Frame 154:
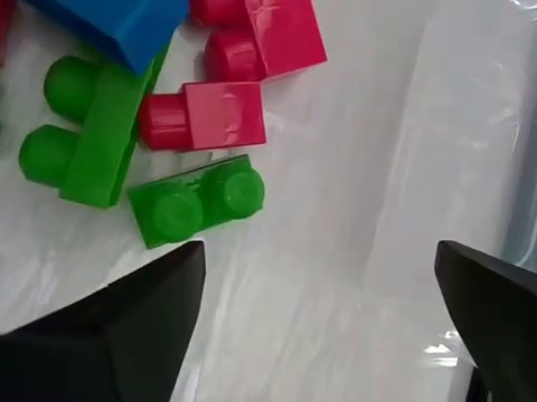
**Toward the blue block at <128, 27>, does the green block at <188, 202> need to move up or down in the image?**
up

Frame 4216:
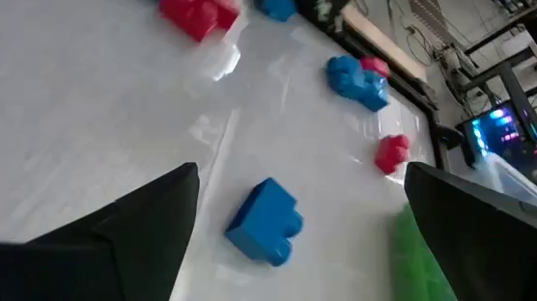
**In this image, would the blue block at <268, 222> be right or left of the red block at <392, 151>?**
left

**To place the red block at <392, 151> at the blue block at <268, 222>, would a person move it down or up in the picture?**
down

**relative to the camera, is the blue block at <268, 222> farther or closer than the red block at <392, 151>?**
closer

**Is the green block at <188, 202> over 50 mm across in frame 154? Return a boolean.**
false

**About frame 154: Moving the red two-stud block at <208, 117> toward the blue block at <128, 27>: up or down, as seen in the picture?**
up

